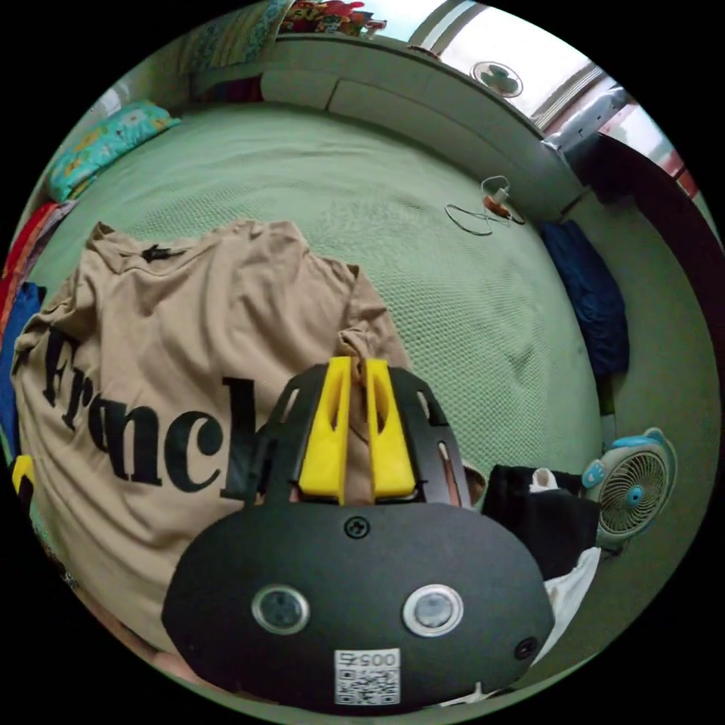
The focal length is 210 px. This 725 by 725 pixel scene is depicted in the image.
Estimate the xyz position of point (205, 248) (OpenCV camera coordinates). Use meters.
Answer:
(-0.156, -0.115, 0.154)

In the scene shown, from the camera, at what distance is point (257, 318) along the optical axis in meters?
0.152

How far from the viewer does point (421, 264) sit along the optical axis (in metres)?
0.253

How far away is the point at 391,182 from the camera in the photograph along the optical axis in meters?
0.326

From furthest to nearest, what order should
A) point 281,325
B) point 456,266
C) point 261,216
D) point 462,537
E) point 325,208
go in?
point 456,266
point 325,208
point 261,216
point 281,325
point 462,537

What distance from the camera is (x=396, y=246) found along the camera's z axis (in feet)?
0.820

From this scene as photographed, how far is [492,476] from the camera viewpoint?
17.7cm

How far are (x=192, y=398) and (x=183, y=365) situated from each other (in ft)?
0.084

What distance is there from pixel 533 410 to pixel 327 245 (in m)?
0.349

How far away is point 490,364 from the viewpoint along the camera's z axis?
0.234 metres

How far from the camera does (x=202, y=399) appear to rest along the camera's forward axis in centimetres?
12.6

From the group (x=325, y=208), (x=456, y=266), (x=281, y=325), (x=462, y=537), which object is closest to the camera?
(x=462, y=537)

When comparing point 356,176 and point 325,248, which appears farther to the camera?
point 356,176

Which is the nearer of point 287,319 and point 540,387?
point 287,319

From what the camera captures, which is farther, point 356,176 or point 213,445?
point 356,176

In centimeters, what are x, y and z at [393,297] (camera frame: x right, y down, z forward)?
(3.3, -7.2, 21.6)

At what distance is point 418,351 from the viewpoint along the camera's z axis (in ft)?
0.670

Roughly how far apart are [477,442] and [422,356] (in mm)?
108

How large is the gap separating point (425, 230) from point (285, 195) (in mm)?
220

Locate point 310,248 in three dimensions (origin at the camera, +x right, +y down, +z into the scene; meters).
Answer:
(-0.057, -0.127, 0.203)

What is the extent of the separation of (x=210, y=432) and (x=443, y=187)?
65.8cm

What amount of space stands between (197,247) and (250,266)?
7.2 centimetres

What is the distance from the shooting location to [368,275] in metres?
0.215
